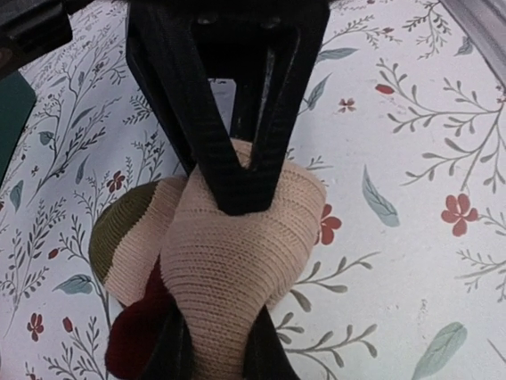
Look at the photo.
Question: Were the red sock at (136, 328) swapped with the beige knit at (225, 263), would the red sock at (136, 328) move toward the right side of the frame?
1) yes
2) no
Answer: 1

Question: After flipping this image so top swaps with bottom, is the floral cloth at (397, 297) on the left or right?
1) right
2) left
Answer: 1

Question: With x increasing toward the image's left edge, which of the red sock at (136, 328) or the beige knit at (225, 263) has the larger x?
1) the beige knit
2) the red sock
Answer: 2

